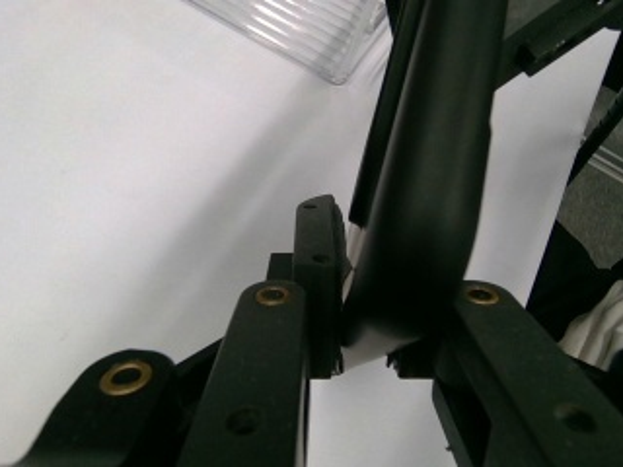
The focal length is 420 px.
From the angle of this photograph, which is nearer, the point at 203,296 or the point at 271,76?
the point at 203,296

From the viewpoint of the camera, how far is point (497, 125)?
0.966 feet

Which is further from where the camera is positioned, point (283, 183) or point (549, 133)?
point (549, 133)

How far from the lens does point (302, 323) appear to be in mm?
70

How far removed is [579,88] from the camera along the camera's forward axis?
320 millimetres

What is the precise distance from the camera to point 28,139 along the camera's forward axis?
24.2cm

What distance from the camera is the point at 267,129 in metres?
0.267

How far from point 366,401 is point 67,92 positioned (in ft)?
0.814

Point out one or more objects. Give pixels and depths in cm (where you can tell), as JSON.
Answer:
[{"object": "clear plastic tray", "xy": [304, 34]}, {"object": "phone case", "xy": [425, 185], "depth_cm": 5.7}]

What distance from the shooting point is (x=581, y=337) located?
288mm

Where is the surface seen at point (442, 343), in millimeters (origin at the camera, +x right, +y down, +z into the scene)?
(25, 21, 79)

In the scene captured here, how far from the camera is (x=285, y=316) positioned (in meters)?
0.071

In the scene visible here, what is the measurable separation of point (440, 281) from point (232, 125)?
8.95 inches

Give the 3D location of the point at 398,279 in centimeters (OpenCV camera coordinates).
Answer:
(1.3, 0.7, 6.1)

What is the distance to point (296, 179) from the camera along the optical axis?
25.6cm

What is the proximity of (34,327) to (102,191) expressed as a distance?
0.077m

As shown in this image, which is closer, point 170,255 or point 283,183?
point 170,255

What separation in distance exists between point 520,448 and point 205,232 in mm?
204
